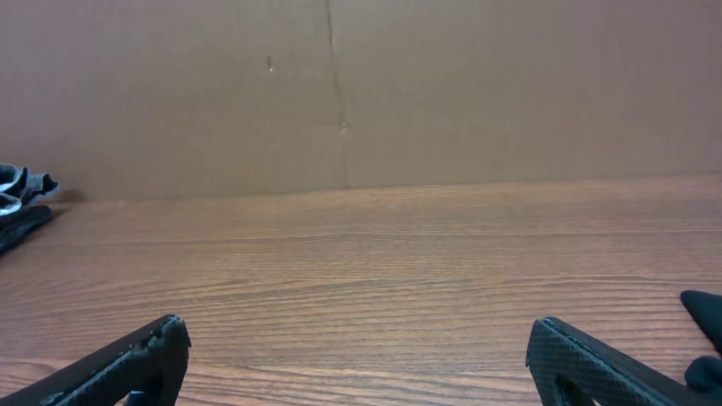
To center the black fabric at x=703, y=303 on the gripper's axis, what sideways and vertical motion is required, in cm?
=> 29.8 cm to the right, 14.0 cm down
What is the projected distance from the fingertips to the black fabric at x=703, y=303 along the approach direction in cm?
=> Around 17.9 cm
